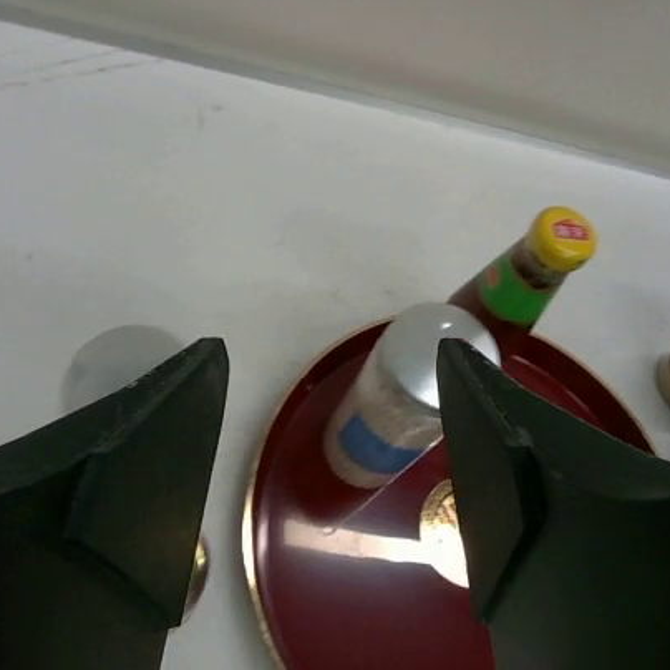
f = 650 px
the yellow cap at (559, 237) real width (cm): 3
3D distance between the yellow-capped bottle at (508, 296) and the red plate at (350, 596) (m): 0.20
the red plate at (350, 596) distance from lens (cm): 39
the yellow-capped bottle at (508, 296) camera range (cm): 35
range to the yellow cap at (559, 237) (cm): 31
